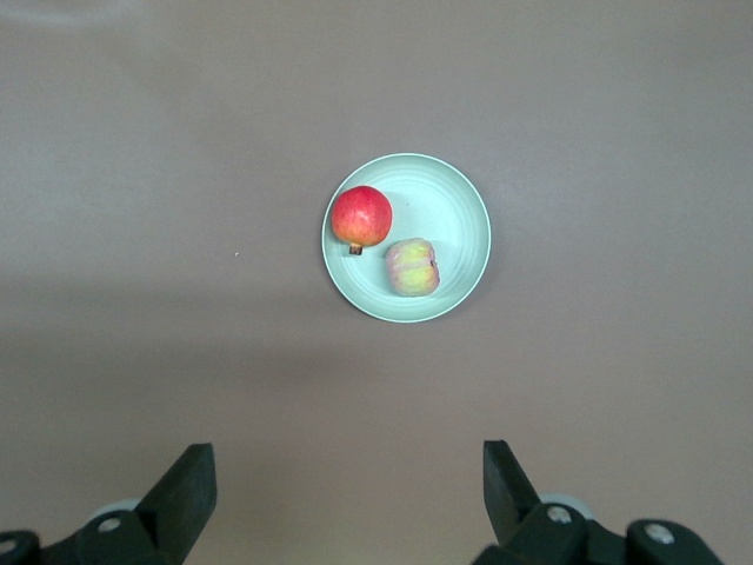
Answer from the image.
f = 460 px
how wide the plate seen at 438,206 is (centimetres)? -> About 22.6 centimetres.
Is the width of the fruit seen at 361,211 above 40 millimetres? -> Yep.
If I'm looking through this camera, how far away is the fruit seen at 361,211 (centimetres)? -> About 56.5 centimetres.
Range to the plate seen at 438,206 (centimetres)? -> About 62.0 centimetres.
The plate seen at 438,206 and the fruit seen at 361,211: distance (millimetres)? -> About 117 millimetres.
